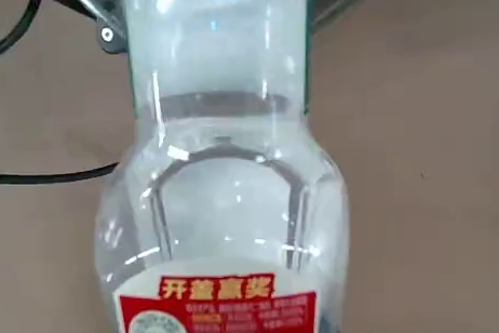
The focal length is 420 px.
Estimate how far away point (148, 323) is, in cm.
10.4
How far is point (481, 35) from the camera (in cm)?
43.1
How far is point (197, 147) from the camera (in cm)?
11.0
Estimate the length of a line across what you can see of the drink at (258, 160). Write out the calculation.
Physical size ≈ 5.8 cm
Edges: (124, 160), (333, 160)
Size in pixels = 333 − 124 = 209 px
